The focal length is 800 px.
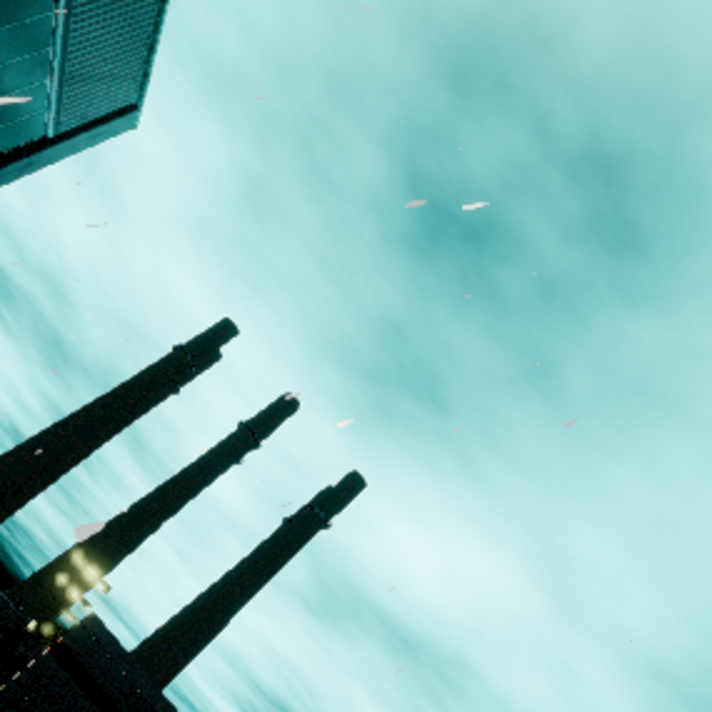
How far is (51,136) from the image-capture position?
21251mm

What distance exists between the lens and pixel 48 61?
18.6 m

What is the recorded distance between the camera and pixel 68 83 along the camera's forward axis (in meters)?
19.6

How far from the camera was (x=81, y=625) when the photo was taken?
59501 millimetres

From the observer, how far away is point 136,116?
2270 centimetres

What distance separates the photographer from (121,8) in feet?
59.9

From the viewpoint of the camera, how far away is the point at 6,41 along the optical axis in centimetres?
1709
